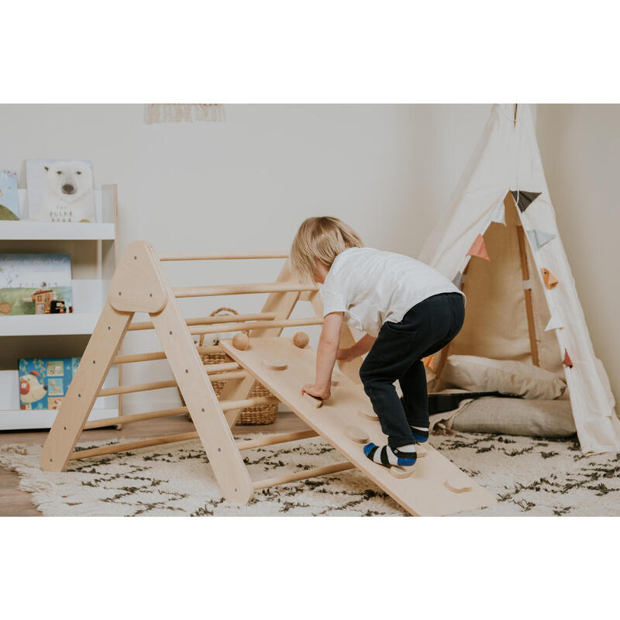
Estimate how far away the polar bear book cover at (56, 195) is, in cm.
290.2
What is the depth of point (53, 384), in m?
2.920
